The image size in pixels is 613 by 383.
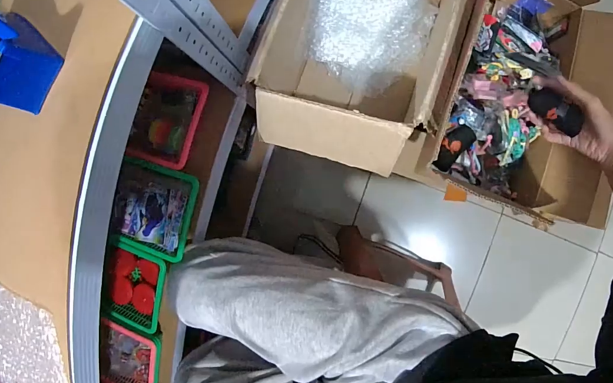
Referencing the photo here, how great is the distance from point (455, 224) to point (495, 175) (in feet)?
3.322

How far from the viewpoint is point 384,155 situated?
0.470 metres

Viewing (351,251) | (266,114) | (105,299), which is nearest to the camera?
(266,114)

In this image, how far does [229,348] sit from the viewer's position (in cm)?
60.8

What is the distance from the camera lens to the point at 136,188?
532mm

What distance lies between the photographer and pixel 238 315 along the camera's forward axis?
45.3 cm

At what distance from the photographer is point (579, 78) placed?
0.430 m

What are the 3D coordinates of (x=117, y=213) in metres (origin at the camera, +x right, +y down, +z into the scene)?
(-0.312, 0.027, 0.535)

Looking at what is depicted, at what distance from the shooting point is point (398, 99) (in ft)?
1.995

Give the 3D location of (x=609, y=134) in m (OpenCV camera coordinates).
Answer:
(0.389, -0.089, 0.350)

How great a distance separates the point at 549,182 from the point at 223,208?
67.8 centimetres

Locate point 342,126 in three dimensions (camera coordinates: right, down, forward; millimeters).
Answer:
(44, -82, 455)

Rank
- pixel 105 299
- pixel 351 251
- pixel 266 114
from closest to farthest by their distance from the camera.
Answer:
pixel 266 114
pixel 105 299
pixel 351 251

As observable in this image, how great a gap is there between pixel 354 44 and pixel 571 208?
439 mm

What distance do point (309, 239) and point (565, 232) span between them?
79.4cm

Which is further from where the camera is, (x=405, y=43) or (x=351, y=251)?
(x=351, y=251)

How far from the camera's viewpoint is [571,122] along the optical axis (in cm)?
37.5

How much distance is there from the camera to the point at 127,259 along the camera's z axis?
53.9cm

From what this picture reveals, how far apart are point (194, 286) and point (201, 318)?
0.044 m

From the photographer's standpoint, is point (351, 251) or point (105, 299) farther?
point (351, 251)

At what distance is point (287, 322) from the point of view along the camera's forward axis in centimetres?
43.5

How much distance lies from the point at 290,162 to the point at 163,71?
0.514 metres
